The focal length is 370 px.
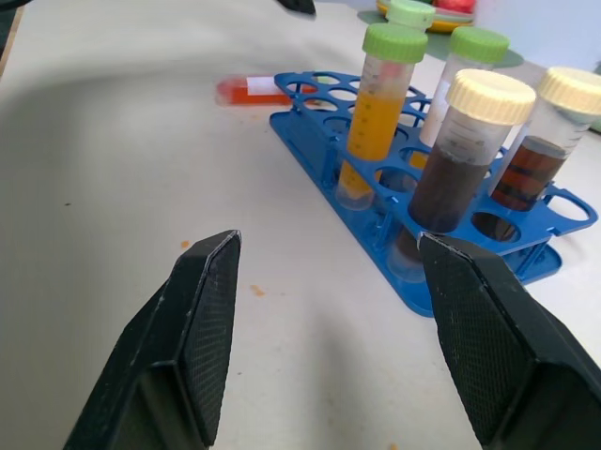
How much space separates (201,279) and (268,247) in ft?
0.509

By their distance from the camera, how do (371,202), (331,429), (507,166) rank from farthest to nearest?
(371,202), (507,166), (331,429)

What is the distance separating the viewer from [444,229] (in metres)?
0.186

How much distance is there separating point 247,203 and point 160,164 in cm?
7.6

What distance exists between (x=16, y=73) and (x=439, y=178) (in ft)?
1.335

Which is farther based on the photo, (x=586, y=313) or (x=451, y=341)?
(x=586, y=313)

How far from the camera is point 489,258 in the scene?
0.075 m

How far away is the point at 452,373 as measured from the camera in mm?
83

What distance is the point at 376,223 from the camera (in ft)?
0.791

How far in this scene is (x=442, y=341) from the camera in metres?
0.089

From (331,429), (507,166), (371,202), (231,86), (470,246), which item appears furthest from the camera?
(231,86)

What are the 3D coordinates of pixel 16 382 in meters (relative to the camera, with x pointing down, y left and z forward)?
(0.063, 0.113, 0.148)

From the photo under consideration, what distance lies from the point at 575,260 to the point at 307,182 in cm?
19.1

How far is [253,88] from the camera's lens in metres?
0.355

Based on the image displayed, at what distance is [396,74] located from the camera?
20.0 cm

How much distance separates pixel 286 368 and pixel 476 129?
0.132 m

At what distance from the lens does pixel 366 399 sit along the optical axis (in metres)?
0.160

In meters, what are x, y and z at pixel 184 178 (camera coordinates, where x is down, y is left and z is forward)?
(-0.033, 0.079, 0.265)

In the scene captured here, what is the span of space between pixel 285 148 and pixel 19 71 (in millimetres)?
281

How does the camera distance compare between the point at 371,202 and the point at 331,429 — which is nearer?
the point at 331,429

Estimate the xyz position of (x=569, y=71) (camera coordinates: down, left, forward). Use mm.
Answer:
(-77, -137, 183)

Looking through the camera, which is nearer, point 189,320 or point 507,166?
point 189,320

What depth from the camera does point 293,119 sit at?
0.306 m
